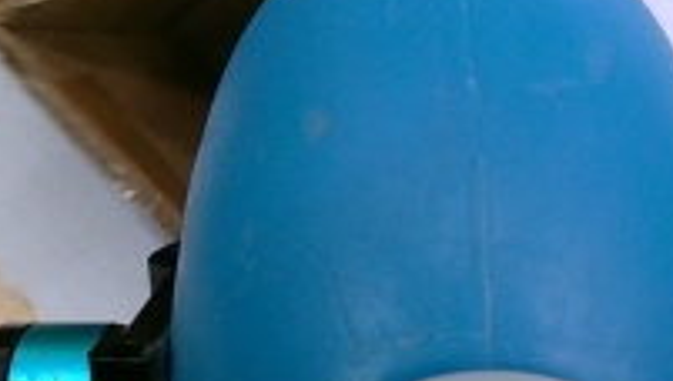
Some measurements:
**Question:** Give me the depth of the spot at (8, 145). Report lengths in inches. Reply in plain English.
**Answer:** The spot at (8, 145) has a depth from the camera of 12.3 inches.

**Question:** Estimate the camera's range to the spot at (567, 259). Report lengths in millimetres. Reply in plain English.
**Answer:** Measured from the camera, the spot at (567, 259) is 73 millimetres away.

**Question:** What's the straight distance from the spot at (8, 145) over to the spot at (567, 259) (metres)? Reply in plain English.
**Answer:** Between the spot at (8, 145) and the spot at (567, 259), the distance is 0.290 metres.

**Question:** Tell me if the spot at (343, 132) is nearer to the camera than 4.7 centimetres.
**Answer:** No

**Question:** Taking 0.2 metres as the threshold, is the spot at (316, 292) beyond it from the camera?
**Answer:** No

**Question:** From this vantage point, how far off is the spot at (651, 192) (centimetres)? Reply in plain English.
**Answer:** The spot at (651, 192) is at a depth of 7.8 centimetres.

